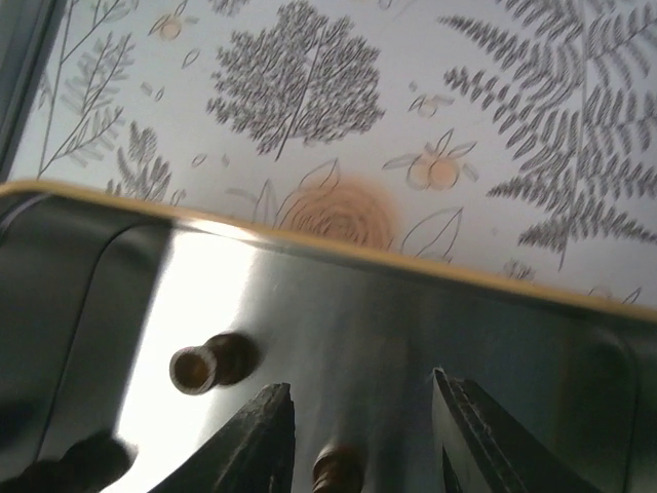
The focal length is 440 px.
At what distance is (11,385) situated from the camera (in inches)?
5.09

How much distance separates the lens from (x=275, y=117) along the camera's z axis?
0.526ft

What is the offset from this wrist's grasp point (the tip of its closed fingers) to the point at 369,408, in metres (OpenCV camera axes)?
(0.004, 0.017, 0.044)

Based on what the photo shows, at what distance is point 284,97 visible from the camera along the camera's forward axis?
0.529 ft

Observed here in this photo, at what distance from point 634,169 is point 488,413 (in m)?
0.119

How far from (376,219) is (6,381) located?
0.383 ft

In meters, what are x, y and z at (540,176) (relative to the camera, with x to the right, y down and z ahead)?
(0.073, -0.024, 0.146)

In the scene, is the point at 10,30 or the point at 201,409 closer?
the point at 201,409

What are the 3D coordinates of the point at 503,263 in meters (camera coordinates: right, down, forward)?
(0.059, 0.006, 0.144)

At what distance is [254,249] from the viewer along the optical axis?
152mm

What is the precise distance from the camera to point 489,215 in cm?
14.6

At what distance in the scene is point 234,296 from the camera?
5.90 inches

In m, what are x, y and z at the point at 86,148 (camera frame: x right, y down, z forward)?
(-0.088, -0.036, 0.167)

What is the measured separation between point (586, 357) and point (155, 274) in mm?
144

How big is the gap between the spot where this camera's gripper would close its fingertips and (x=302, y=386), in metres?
0.053

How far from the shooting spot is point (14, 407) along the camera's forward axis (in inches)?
5.22

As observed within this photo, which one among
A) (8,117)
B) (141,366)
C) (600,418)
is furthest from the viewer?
(8,117)

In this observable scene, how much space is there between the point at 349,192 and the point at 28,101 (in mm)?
125

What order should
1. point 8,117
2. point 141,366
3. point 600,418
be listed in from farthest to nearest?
1. point 8,117
2. point 141,366
3. point 600,418

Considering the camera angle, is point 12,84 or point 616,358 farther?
point 12,84

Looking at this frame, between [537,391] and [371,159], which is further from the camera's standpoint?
[371,159]

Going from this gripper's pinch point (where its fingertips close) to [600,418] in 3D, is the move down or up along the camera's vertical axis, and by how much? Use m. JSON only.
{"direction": "down", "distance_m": 0.019}

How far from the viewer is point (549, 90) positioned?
0.150 meters

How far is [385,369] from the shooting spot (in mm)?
140

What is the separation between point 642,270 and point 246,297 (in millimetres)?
132

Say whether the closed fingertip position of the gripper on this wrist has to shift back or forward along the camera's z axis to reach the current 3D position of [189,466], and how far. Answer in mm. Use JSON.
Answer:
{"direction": "back", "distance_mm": 33}

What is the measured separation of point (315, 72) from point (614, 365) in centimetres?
14.1
